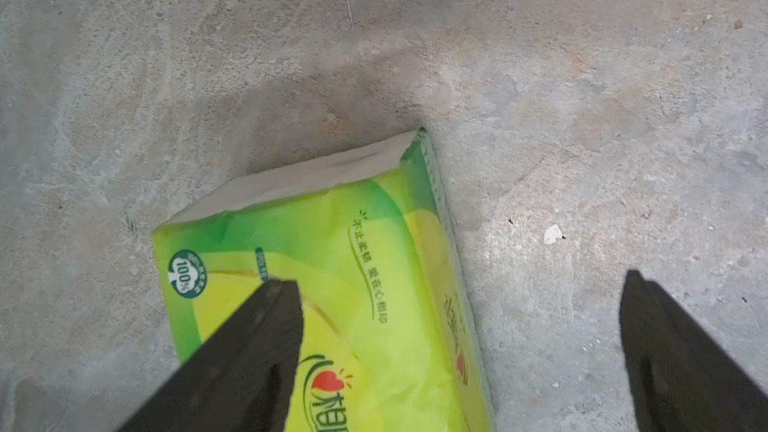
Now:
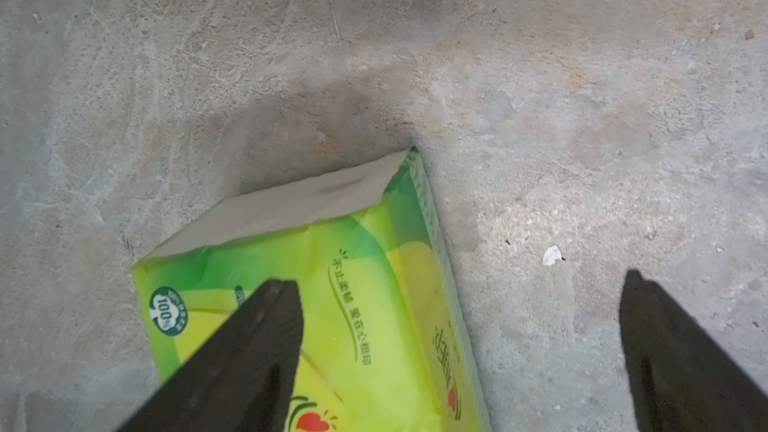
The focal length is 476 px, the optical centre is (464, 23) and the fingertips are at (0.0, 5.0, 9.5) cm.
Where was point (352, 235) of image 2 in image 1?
[371, 197]
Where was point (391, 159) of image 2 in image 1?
[401, 137]
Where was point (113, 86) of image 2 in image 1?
[124, 67]
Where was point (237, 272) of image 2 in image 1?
[257, 234]
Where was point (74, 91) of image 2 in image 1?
[85, 71]
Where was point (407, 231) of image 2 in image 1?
[421, 199]
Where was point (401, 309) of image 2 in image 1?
[416, 270]
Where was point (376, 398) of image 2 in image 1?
[391, 356]
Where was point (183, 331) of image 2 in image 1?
[201, 294]
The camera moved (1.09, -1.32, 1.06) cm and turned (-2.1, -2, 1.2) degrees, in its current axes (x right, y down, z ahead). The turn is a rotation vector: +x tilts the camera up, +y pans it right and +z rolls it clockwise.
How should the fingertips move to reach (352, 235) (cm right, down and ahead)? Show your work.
Same point in image 1: (371, 197)
Lens distortion: small
Without the rotation = (371, 197) rotated by (2.1, 2, -1.2) degrees = (393, 178)
Disparity in y = 178 − 235 = -57 px
Pixels from centre = 178 − 23 = 155 px
Depth = (focal length × move down − pixels from centre × move ahead) ÷ disparity = (476 × (-1.32) − 155 × 1.06) ÷ (-57) = (-628.32 − 164.3) ÷ (-57) = -792.62 ÷ (-57) = 13.9 cm
Right of the camera ≈ -3.3 cm
Down from the camera ≈ 5.8 cm
Offset = (right, down, depth) − fingertips = (-3.3, 5.8, 13.9) − (0.0, 5.0, 9.5) = (-3.3, 0.8, 4.4) cm
If I closed now, would that point be between the fingertips? no
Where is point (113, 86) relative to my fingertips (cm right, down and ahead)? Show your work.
Same point in image 1: (124, 67)
Lens distortion: small
Without the rotation = (124, 67) rotated by (2.1, 2, -1.2) degrees = (150, 55)
Disparity in x = 150 − 113 = 37 px
Pixels from centre = 150 − 464 = -314 px
Depth = (focal length × move right − pixels from centre × move ahead) ÷ disparity = (476 × 1.09 − (-314) × 1.06) ÷ 37 = (518.84 − (-332.84)) ÷ 37 = 851.68 ÷ 37 = 23.0 cm
Right of the camera ≈ -17.0 cm
Down from the camera ≈ 2.8 cm
Offset = (right, down, depth) − fingertips = (-17.0, 2.8, 23.0) − (0.0, 5.0, 9.5) = (-17.0, -2.2, 13.5) cm
If I closed now, would that point be between the fingertips? no
